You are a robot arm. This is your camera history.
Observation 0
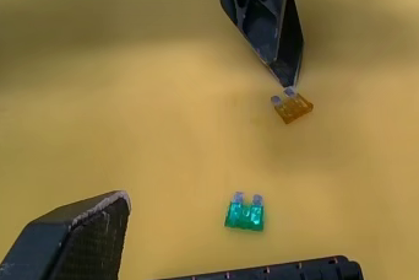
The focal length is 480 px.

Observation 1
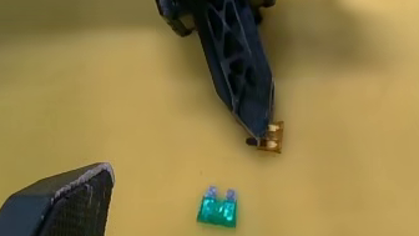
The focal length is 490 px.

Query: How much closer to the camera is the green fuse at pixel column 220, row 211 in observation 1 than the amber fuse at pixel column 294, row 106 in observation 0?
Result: 3.6 cm
